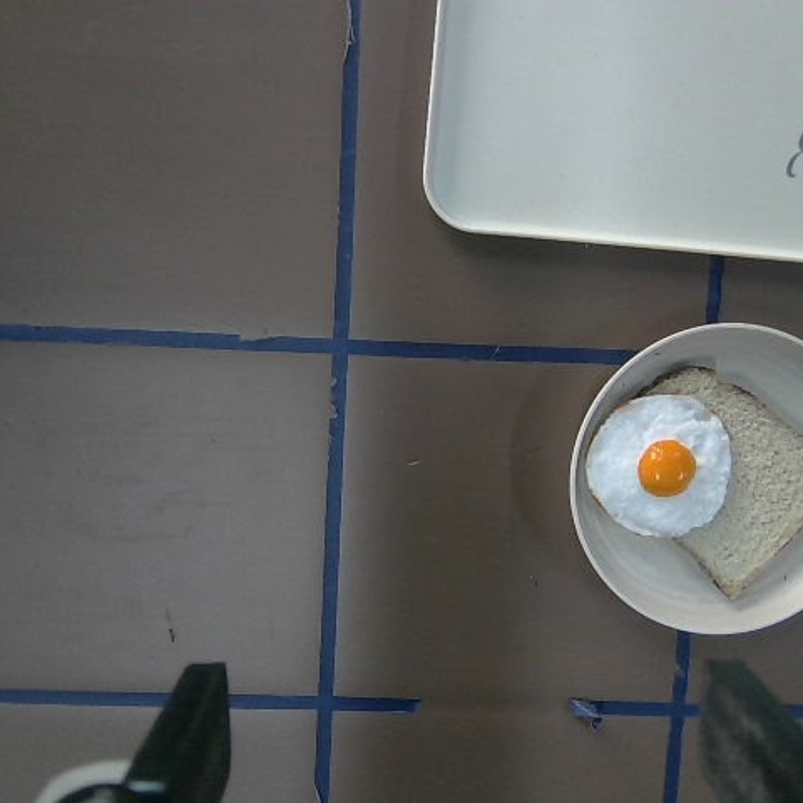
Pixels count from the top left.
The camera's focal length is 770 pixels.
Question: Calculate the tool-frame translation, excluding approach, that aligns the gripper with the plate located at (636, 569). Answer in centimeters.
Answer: Shift 14.4cm right and 8.8cm down.

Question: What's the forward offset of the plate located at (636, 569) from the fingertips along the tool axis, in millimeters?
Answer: 340mm from the fingertips.

